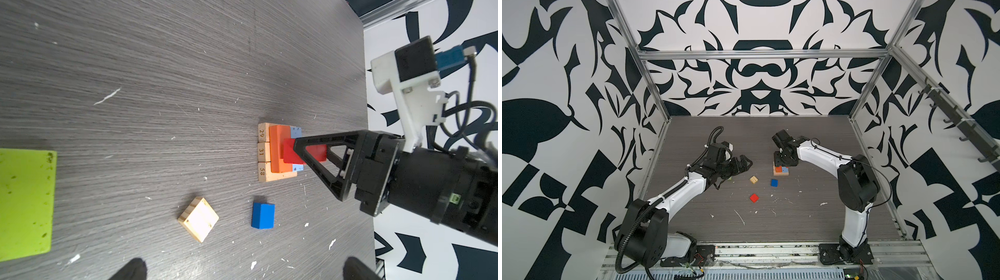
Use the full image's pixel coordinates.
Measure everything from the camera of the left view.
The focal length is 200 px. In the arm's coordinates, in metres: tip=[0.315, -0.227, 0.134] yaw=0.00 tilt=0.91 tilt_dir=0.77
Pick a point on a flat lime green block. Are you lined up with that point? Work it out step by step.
Flat lime green block: at (14, 205)
Going straight down, the gripper lands at: (147, 228)
Gap right in the picture: about -0.081 m
Gap up in the picture: about 0.025 m
Picture right, in the arm's axes = (cos(yaw), sin(yaw)) = (cos(0.00), sin(0.00)) = (1.000, 0.000)
Picture up, in the arm's axes = (-sin(yaw), cos(yaw)) = (0.000, 1.000)
Move = gap right * picture right + gap up * picture up = -0.081 * (1.000, 0.000) + 0.025 * (0.000, 1.000) = (-0.081, 0.025) m
New position = tip + move = (0.315, -0.227) + (-0.081, 0.025) = (0.234, -0.202) m
Length of the move = sqrt((-0.081)^2 + 0.025^2) = 0.085 m
Lined up (within 0.02 m)? 0.085 >= 0.02, so no
